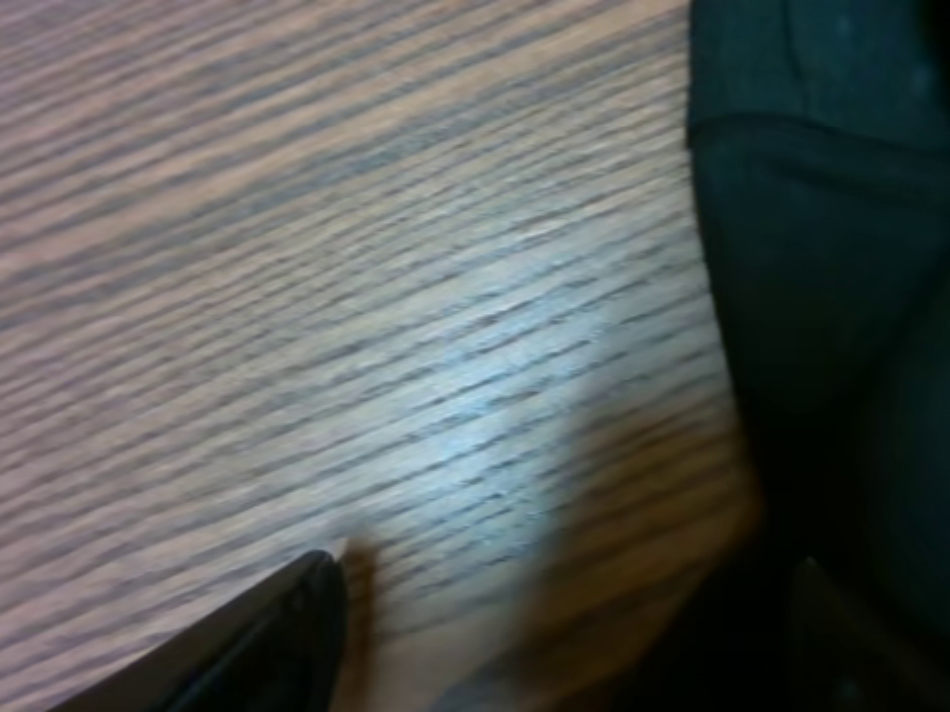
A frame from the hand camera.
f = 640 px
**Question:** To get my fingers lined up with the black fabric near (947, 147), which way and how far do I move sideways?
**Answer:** Right by 5.9 centimeters

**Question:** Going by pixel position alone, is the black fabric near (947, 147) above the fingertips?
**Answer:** Yes

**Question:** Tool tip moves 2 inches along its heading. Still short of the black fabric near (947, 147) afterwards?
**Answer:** No

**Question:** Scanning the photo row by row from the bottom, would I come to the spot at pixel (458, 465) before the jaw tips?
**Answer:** No

